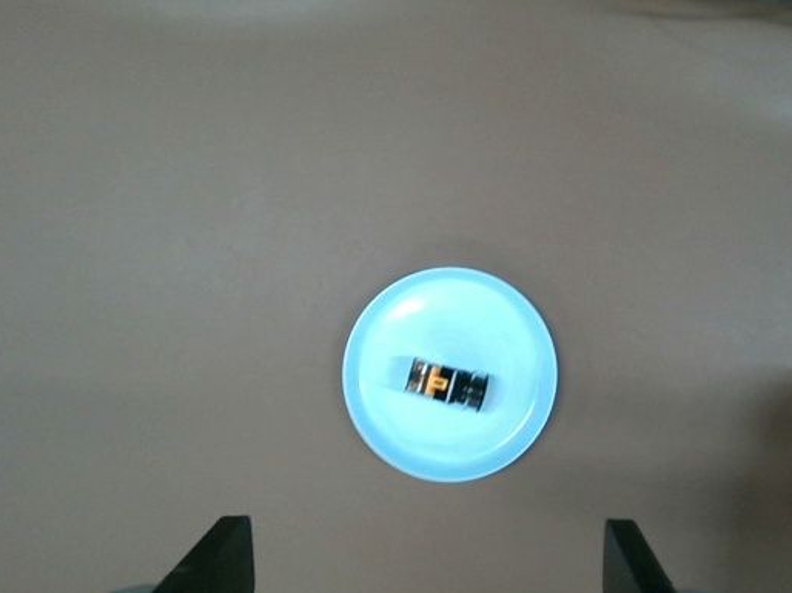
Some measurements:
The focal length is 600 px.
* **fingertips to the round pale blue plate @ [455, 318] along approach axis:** 373 mm
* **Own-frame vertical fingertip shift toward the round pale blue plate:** Up
